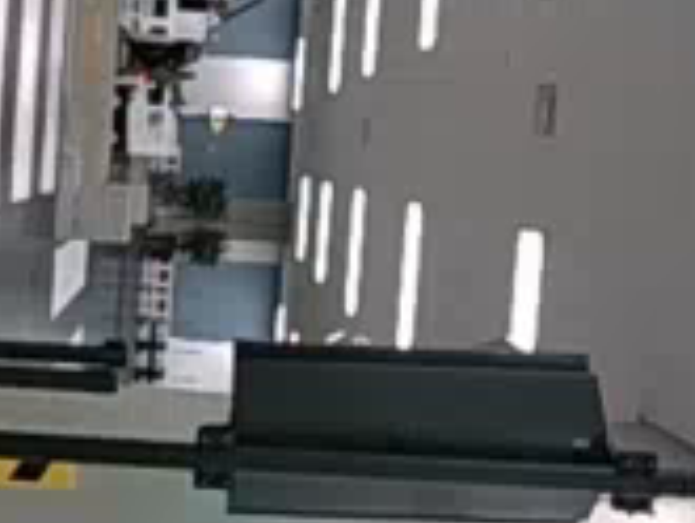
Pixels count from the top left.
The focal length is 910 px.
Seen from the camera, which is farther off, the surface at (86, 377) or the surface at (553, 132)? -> surface at (553, 132)
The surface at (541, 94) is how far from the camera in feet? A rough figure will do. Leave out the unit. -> 14
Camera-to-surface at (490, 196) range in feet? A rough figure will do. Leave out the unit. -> 17
